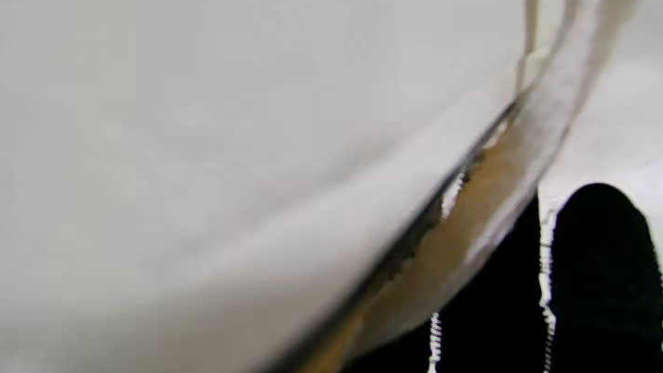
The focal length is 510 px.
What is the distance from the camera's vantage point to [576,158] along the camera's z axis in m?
0.279

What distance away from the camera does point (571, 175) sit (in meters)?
0.282

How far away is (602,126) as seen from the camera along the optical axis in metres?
0.271

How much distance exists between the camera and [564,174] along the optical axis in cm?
28.4
